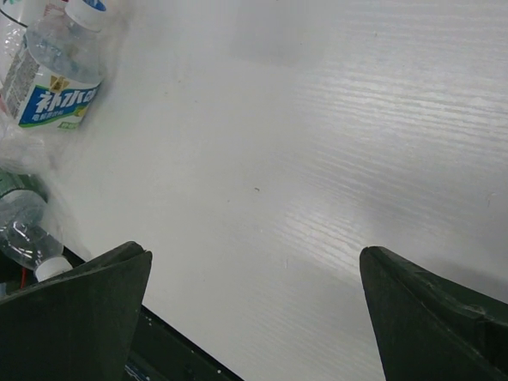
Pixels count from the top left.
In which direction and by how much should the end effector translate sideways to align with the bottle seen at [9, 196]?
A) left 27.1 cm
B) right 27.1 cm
A
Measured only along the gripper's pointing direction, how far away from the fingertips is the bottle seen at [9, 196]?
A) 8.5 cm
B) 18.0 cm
B
